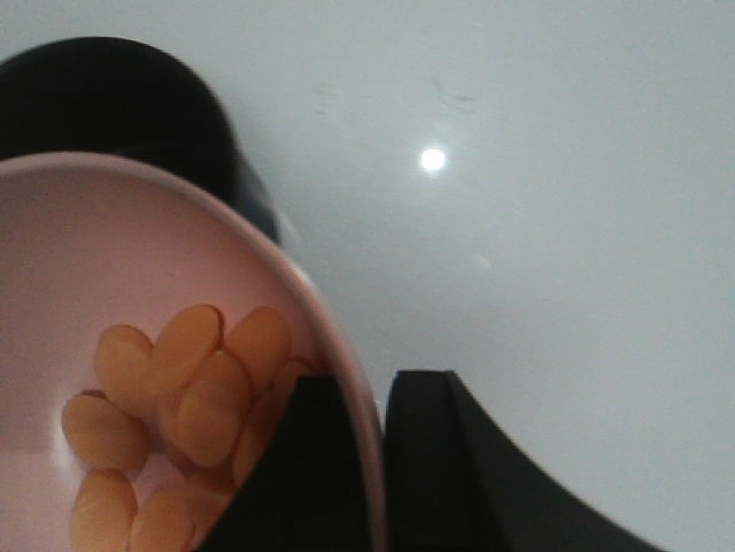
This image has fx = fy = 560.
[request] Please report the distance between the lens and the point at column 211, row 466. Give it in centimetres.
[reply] 15.6 cm
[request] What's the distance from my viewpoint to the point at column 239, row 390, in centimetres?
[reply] 15.5 cm
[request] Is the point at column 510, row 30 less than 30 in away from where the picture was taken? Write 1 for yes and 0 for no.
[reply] 1
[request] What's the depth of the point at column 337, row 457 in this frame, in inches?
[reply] 3.7 in
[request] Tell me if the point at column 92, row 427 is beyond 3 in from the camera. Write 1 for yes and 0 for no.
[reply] 1
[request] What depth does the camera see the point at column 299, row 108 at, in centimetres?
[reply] 36.7 cm
